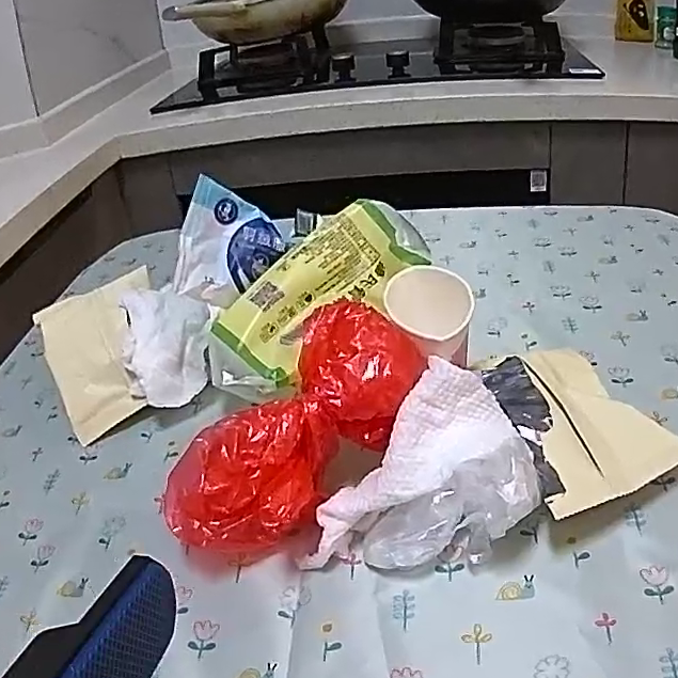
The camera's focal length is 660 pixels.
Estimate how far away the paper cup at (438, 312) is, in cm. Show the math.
Actual size ≈ 5.8 cm
Endpoints: (380, 299), (472, 320)
Size in pixels = √((472 − 380)² + (320 − 299)²) = 94 px
Depth = focal length × actual size / size in pixels = 660 × 5.8 / 94 = 40.7 cm
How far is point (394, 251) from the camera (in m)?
0.44
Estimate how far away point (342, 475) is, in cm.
39.7
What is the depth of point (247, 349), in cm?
42.2
